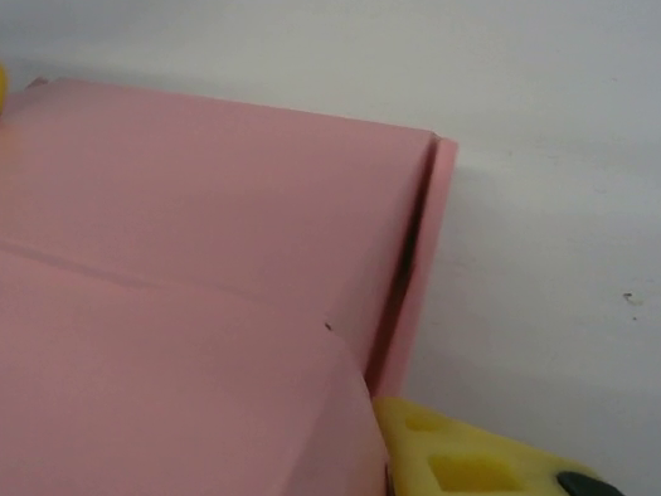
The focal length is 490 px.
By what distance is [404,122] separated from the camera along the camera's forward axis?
21.1 cm

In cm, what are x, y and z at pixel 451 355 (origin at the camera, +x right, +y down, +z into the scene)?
(3.6, 3.2, 14.8)

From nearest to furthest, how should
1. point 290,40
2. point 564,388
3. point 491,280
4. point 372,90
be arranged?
1. point 564,388
2. point 491,280
3. point 372,90
4. point 290,40

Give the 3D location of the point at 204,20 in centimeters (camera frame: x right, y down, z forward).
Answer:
(-7.1, -12.8, 26.8)

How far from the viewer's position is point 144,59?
0.247 metres

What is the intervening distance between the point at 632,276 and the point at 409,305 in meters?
0.075

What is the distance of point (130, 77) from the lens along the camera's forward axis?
0.238 metres

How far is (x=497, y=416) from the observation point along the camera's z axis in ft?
0.452

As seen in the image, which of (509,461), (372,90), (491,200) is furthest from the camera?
(372,90)

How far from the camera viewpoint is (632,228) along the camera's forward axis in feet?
0.575

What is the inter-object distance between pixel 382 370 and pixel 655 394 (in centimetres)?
7.6

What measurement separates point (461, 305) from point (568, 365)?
0.112ft

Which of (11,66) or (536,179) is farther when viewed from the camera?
(11,66)

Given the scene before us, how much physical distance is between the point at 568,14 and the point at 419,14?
7.7cm

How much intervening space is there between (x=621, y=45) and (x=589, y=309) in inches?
6.16

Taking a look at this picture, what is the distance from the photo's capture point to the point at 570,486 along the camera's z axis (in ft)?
0.208

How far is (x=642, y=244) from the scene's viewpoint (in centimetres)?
17.1

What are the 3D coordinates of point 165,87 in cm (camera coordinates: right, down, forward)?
(-8.0, -7.8, 23.2)

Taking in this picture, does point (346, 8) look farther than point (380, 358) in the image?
Yes

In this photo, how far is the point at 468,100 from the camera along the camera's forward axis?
0.220 metres

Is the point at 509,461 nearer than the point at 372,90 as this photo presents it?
Yes

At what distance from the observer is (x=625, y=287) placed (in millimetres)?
161

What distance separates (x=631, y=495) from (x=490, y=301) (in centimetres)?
6.0
